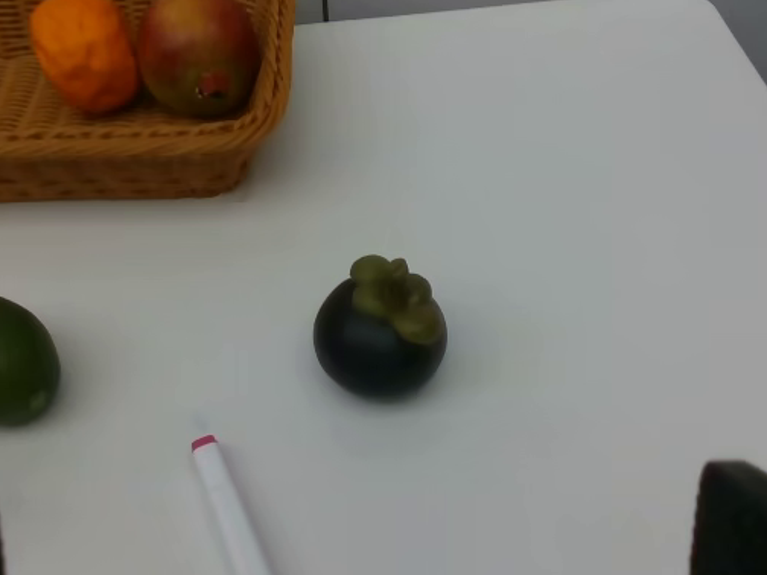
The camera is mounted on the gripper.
From the jaws, how far left or right is the round mangosteen at (381, 338)? Report lengths in m. -> right: 0.025 m
Am I, at my fingertips, closer than 0.1 m to the marker at (241, 527)? Write 1 for yes and 0 for no. -> 0
If the end effector travels 0.4 m straight along where it's pointed, does it stop short of the round mangosteen at (381, 338)? Write 1 for yes and 0 for no. -> 0
